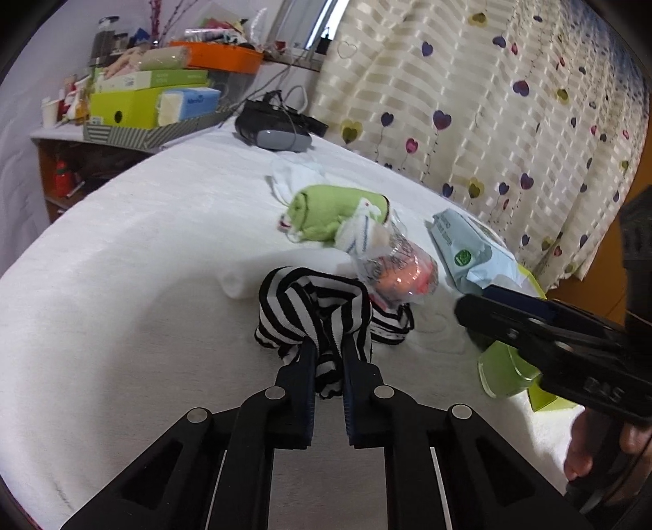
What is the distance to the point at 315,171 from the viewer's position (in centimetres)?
27.3

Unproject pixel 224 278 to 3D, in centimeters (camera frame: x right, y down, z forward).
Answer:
(-7.3, 0.9, 17.1)

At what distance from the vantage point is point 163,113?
13.42 inches

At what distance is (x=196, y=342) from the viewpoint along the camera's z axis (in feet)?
0.43

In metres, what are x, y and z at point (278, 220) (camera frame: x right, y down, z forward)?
(-0.048, -0.046, 0.252)

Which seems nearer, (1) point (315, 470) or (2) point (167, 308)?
(1) point (315, 470)

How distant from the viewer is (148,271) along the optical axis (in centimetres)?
15.0

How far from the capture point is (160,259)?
16.2 centimetres

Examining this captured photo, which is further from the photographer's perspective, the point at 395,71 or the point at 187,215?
the point at 395,71

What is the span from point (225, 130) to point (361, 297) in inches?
18.83

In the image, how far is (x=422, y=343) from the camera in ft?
0.64

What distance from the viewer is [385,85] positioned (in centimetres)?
56.1

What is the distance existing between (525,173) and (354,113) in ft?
2.25

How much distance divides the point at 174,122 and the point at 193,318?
0.42m

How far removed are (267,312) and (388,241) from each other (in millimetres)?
100

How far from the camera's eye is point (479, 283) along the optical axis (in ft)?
0.82

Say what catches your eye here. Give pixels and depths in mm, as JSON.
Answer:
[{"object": "black-and-white striped cloth", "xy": [310, 310], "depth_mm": 119}]

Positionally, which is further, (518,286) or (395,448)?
(518,286)
